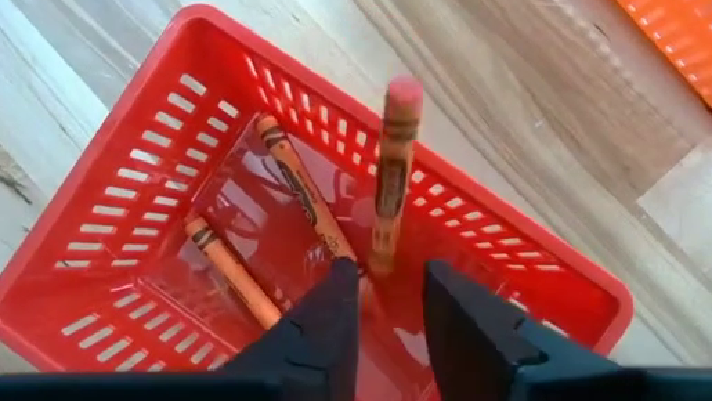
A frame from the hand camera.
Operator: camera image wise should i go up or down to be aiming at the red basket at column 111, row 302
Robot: Down.
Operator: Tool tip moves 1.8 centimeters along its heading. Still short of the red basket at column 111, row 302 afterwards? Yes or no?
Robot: Yes.
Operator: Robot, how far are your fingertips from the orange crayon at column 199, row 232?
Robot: 9.6 centimeters.
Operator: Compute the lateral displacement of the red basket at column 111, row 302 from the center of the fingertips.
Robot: Left by 9.9 centimeters.
